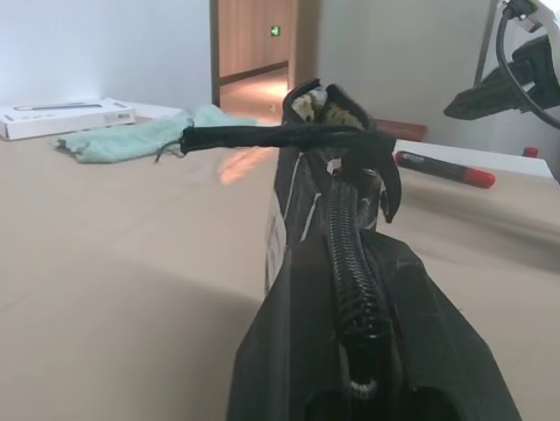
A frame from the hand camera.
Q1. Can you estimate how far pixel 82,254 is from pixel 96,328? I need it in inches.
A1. roughly 3.9 in

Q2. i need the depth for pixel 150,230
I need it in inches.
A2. roughly 15.9 in

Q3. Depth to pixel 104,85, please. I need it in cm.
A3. roughly 89.6 cm

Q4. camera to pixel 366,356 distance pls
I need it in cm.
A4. roughly 6.0 cm

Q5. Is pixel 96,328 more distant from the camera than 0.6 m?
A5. no

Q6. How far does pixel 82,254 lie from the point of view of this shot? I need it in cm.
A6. roughly 36.3 cm

